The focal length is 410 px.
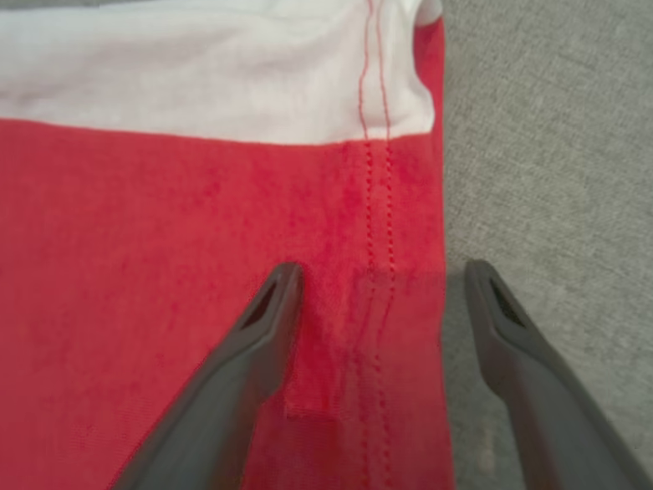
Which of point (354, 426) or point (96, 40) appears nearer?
point (354, 426)

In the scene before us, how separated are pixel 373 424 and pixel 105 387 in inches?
2.48

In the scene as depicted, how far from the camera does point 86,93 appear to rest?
0.387 feet

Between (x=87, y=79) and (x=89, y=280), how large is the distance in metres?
0.056

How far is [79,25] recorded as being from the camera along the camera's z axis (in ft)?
0.389

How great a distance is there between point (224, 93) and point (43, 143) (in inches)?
2.04

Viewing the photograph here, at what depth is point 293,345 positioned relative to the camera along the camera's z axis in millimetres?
97

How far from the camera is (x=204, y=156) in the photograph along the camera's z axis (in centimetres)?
11.3

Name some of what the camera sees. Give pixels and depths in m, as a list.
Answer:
- stitched hem (375, 190): 0.100 m

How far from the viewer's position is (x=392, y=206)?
3.88 inches

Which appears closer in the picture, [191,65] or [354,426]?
[354,426]

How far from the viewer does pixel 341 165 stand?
0.341 ft

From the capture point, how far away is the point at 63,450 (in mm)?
99

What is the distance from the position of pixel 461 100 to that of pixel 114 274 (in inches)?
3.91

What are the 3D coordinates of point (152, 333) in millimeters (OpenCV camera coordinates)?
(-41, 21, 103)

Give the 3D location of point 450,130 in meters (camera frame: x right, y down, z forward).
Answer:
(0.032, -0.030, 0.105)

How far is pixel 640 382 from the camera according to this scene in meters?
0.087
